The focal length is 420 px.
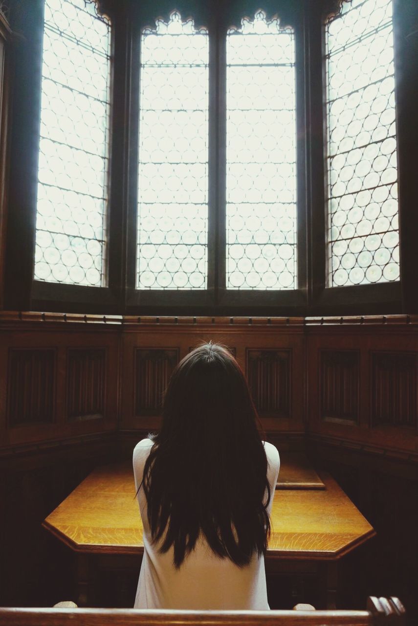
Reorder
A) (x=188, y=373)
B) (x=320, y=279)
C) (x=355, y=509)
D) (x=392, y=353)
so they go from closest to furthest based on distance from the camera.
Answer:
1. (x=188, y=373)
2. (x=355, y=509)
3. (x=392, y=353)
4. (x=320, y=279)

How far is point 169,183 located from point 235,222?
62 cm

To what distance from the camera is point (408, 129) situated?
8.76 ft

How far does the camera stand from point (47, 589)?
2498 millimetres

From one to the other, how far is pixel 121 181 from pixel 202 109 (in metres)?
0.89

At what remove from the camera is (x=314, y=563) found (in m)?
1.75

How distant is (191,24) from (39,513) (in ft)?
12.6

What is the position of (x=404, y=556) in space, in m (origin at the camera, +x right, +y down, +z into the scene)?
(1.12, 1.39, 2.40)

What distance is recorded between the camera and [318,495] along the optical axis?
2.19 m

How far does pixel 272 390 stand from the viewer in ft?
9.62

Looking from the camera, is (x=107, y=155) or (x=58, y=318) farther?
(x=107, y=155)

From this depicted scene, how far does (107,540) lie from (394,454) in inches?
66.5

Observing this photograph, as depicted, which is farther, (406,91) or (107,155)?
(107,155)

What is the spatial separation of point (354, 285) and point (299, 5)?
2343 mm

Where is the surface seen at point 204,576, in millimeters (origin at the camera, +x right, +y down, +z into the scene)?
(-14, 729, 1162)

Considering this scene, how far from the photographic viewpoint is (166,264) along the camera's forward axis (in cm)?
333

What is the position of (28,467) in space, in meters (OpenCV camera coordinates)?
(-1.08, 0.92, 2.51)

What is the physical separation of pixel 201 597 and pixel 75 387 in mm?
1825

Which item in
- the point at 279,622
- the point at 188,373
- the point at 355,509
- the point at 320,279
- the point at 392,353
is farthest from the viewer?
the point at 320,279

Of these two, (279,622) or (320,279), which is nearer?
(279,622)

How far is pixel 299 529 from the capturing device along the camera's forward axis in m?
1.79

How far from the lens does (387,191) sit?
9.55 feet

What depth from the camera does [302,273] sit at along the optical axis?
3234mm
